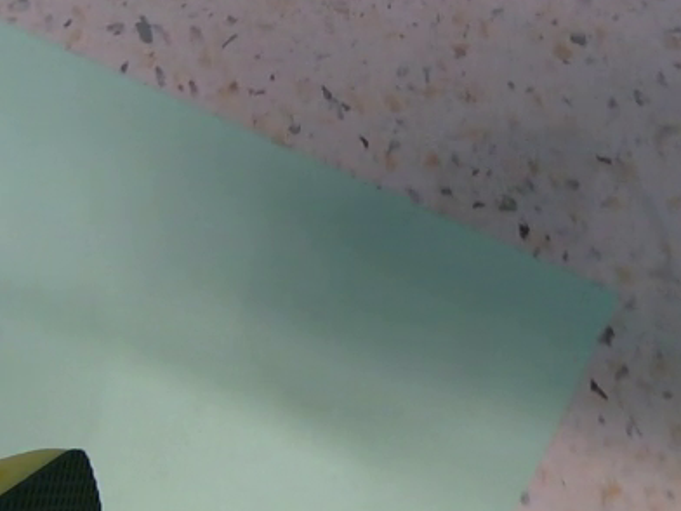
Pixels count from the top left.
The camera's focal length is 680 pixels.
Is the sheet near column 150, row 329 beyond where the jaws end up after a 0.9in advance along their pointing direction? Yep.
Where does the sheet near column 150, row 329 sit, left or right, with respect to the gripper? Left.
